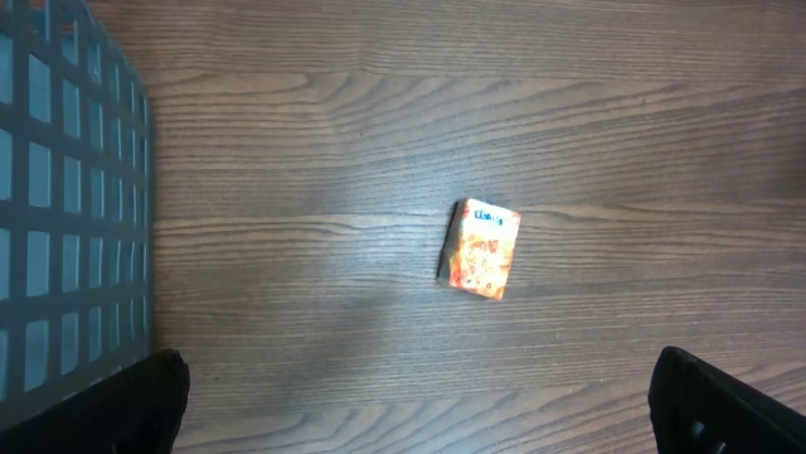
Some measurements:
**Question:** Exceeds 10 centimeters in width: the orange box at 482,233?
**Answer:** no

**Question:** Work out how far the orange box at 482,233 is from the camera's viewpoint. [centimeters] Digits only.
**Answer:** 33.6

